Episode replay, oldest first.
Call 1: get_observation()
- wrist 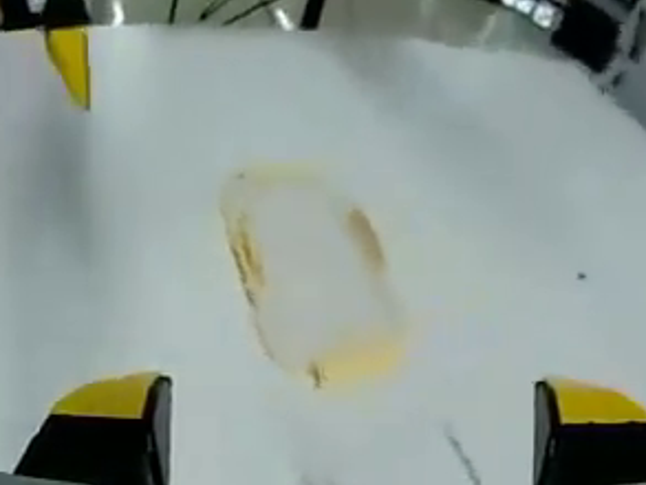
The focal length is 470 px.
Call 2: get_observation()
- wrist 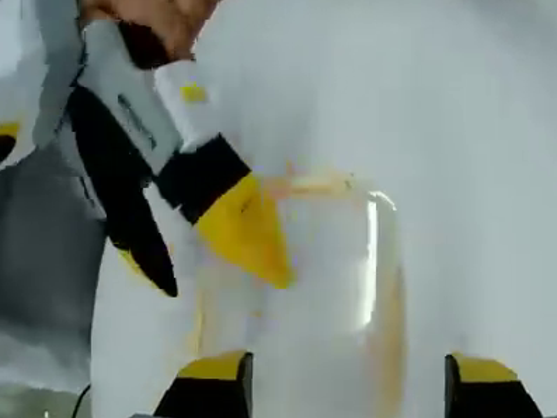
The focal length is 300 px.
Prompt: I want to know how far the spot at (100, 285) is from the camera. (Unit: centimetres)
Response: 29.8cm.

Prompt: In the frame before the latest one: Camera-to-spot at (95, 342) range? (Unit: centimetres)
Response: 27.2cm.

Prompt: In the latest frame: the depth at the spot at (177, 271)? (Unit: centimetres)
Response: 26.3cm.

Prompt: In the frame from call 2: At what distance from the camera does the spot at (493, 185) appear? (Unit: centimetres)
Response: 19.2cm.

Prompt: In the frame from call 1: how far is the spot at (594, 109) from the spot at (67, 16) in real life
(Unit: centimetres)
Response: 94.5cm.

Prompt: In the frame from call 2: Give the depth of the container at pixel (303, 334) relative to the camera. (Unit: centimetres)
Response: 20.1cm.

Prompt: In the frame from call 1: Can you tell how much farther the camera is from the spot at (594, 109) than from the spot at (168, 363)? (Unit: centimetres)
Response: 54.1cm.

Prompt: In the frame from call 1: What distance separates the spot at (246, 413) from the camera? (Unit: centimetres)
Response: 27.5cm.

